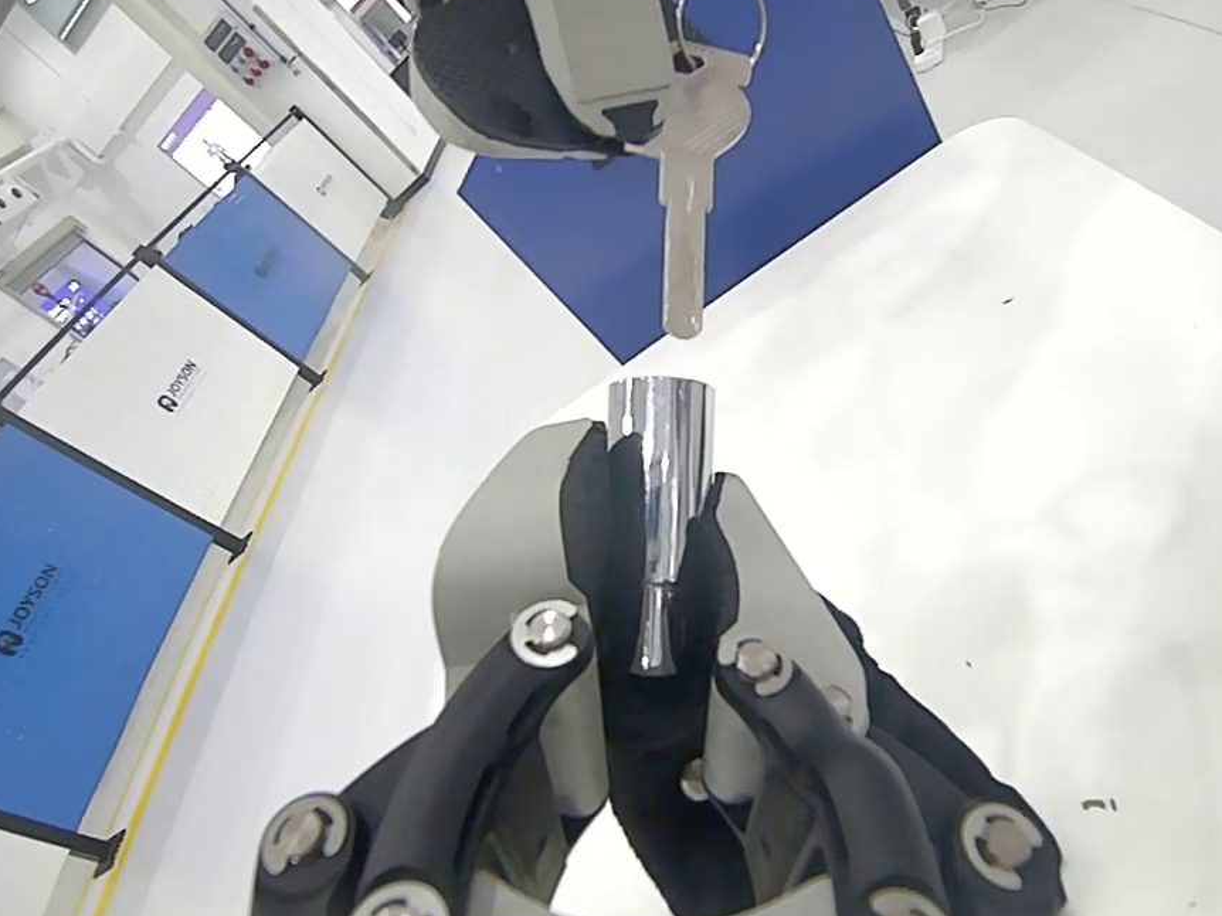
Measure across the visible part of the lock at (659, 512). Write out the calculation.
Actual size ≈ 5.0 cm
Edges: (659, 377), (659, 675)
Size in the image = 675 - 377 = 298 px
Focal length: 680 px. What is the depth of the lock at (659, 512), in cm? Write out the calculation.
Distance from the camera = focal length * actual size / size in the image = 680 * 5.0 / 298 = 11.4 cm
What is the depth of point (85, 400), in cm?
319.9
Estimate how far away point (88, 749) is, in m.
2.556
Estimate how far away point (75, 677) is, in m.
2.620
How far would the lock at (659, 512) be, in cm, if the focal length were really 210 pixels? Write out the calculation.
Distance from the camera = focal length * actual size / size in the image = 210 * 5.0 / 298 = 3.5 cm
